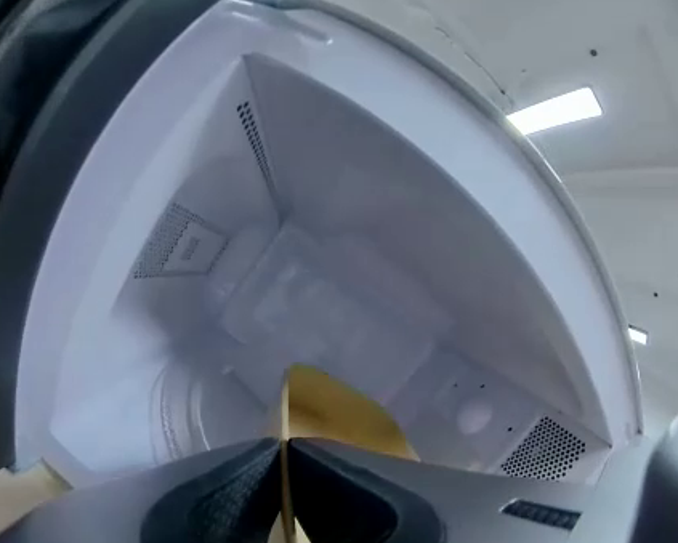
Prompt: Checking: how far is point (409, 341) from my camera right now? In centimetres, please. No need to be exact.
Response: Estimated at 33 centimetres.

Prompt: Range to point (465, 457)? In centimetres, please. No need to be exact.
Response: 18 centimetres from the camera.

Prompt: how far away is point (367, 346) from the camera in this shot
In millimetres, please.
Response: The camera is 325 millimetres from point (367, 346).

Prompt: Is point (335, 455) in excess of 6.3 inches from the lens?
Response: No

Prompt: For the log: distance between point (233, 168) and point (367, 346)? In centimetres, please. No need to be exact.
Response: About 28 centimetres.

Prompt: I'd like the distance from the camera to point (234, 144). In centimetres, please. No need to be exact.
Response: About 9 centimetres from the camera.

